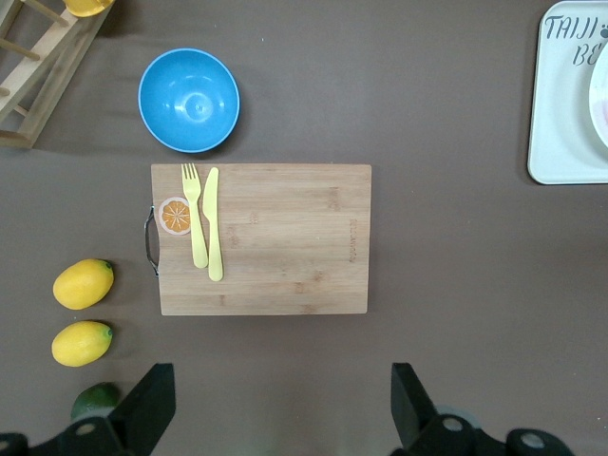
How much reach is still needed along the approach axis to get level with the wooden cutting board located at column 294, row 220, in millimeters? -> 403 mm
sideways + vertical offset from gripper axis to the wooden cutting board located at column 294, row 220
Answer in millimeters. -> Left by 9 mm, up by 44 mm
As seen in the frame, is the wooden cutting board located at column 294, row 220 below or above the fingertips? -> Above
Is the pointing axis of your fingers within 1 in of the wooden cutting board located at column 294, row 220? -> No
